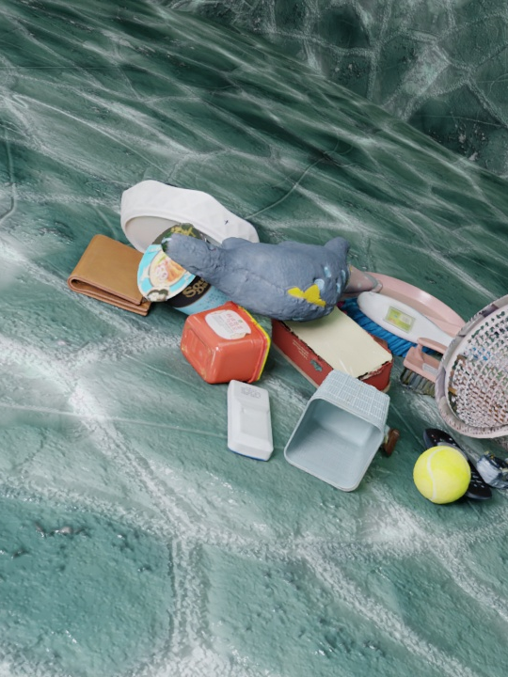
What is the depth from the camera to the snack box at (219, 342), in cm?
103.7
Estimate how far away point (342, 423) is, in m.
0.933
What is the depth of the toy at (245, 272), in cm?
106.4
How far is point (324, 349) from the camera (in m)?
1.093
